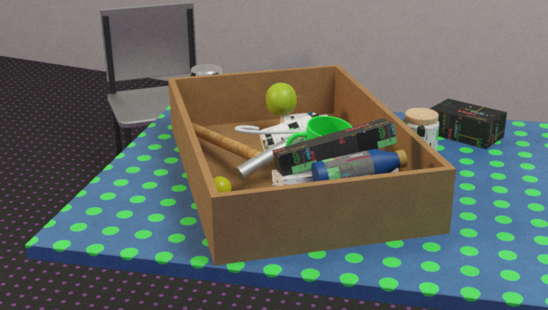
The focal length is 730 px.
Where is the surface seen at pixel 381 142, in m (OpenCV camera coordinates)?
(0.185, -0.022, 1.259)

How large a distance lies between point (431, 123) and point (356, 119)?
207 millimetres

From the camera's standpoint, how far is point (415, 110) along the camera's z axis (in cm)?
147.3

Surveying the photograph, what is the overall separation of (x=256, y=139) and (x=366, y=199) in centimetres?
49.1

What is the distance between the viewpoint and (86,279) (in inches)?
110.02

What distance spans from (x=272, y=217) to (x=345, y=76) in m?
0.59

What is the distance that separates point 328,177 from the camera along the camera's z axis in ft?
3.86

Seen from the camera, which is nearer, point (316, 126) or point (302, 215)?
point (302, 215)

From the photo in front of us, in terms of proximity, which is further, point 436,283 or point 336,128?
point 336,128

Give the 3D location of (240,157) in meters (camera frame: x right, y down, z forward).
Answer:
(-0.069, 0.006, 1.516)

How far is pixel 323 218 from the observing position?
1.16 metres

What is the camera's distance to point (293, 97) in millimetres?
1581

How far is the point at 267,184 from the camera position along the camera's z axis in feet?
4.60

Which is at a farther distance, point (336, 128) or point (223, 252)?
point (336, 128)

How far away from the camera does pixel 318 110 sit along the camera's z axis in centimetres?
173.6

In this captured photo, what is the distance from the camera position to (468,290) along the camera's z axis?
1.08 m

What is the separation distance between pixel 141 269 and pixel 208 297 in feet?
5.05
